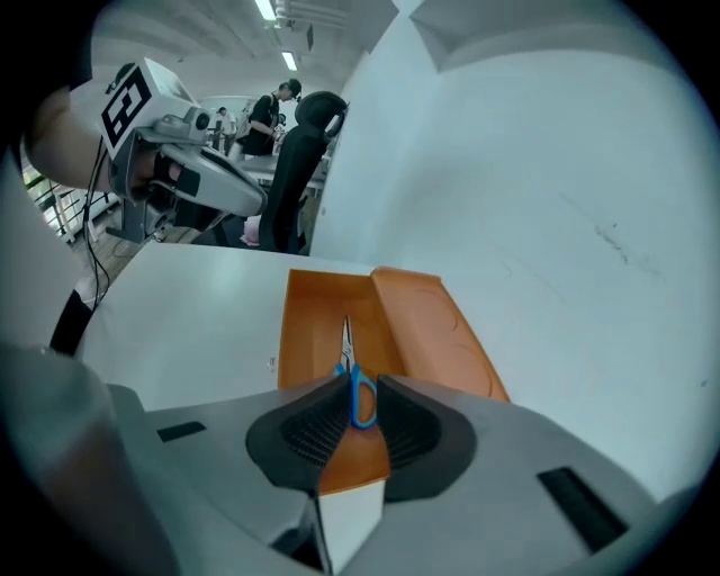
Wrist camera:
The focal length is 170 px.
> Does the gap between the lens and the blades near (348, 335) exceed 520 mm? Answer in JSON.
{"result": false}
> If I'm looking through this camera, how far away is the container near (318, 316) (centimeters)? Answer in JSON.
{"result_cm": 26}
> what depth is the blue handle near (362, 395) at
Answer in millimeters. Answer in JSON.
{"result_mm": 194}
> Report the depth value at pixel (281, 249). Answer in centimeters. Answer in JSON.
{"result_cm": 87}
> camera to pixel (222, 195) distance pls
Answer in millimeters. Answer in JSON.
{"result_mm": 97}
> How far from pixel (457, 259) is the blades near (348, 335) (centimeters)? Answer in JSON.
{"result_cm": 24}
